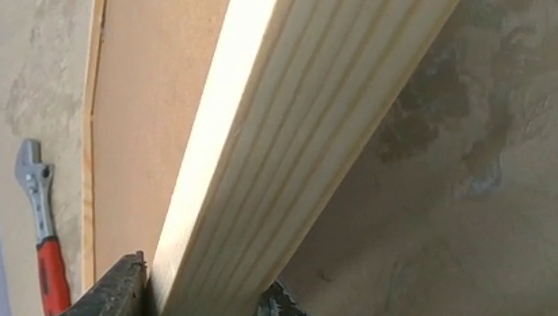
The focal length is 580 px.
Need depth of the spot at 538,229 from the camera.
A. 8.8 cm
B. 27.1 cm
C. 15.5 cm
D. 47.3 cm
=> B.
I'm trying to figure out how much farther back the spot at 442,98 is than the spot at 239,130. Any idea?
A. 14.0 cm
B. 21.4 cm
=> B.
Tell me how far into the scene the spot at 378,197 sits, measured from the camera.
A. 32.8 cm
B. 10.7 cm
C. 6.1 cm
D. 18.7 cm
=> A.
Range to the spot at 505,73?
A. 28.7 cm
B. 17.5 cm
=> A.
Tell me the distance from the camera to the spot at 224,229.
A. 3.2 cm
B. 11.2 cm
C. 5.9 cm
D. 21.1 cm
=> B.
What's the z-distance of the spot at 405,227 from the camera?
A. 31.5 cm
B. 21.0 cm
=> A.
